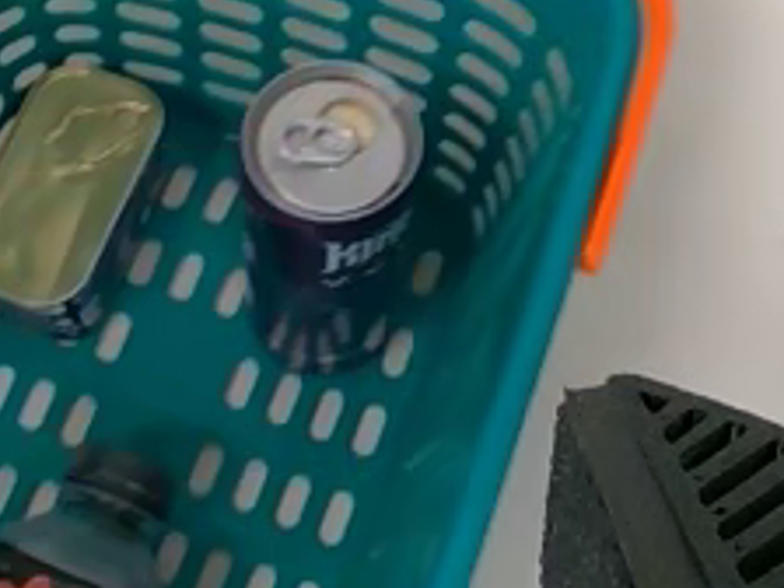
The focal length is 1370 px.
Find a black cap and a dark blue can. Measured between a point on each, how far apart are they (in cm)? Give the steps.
Black cap: pixel (124, 477), depth ~ 48.5 cm
Dark blue can: pixel (334, 134), depth ~ 42.0 cm
Gap across the image ~ 13.4 cm
Depth gap = 48.5 - 42.0 = 6.5 cm
Distance = sqrt(gap across the image**2 + depth gap**2) = sqrt(13.4**2 + 6.5**2) = 14.9 cm
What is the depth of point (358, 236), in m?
0.416
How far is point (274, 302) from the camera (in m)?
0.487
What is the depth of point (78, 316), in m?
0.537
